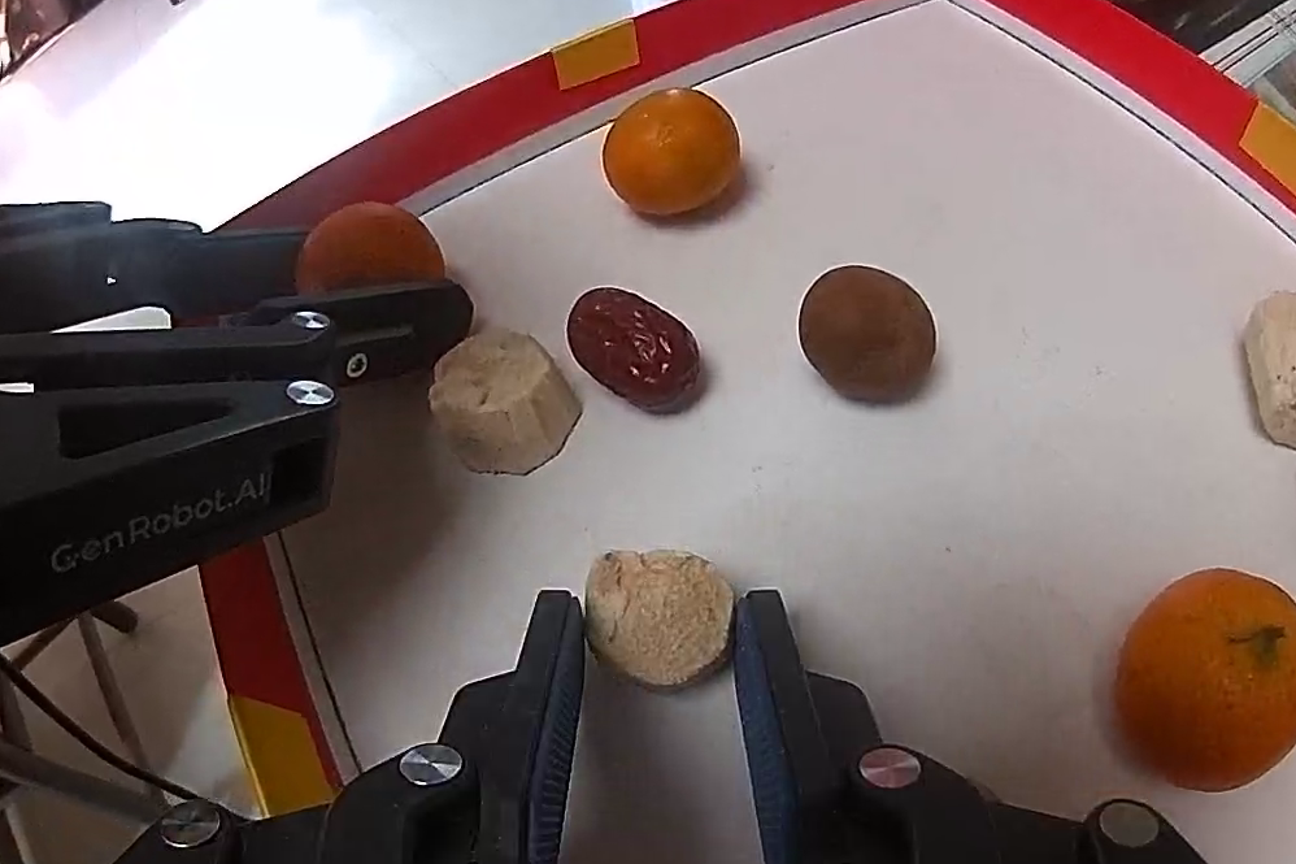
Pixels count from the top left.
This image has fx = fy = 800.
If you're looking at the orange near x=1221, y=658 in the image and want to look at the brown fruit near x=866, y=330 next, which way do you shift your gaze, right or left?
[A] right
[B] left
Answer: [B]
Which way does the brown fruit near x=866, y=330 travel if it's shoved inward, toward the photo's middle, right or left?
[A] right
[B] left
Answer: [B]
